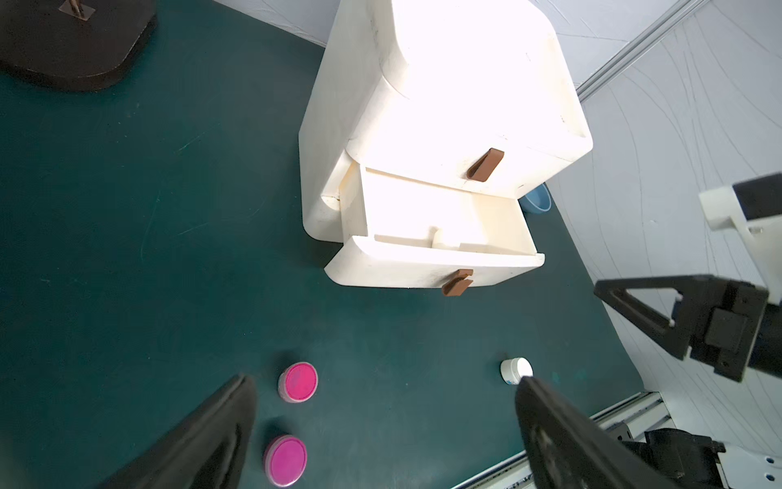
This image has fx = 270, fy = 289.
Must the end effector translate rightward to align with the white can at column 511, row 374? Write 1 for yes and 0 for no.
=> 1
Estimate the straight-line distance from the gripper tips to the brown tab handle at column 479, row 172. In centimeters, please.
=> About 23.9 cm
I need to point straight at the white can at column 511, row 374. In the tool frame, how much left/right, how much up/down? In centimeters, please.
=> Right by 18.8 cm, down by 27.1 cm
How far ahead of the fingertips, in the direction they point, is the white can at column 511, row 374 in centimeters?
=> About 21.9 cm
